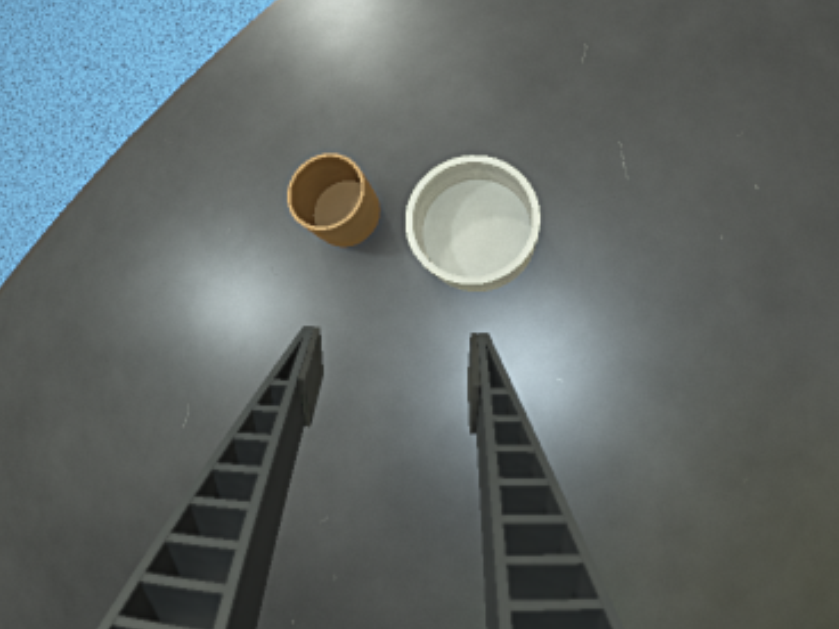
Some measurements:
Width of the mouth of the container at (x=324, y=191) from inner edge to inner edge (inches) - 1.4 inches
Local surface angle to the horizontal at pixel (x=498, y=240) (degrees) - 0 deg
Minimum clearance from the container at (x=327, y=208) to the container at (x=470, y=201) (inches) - 0.8 inches
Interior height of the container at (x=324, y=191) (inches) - 1.2 inches
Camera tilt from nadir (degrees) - 14 deg
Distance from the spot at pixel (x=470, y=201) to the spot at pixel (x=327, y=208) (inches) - 2.9 inches
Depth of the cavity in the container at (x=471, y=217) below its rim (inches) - 0.8 inches
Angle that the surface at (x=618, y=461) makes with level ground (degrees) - 0 deg
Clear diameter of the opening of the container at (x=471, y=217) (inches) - 2.1 inches
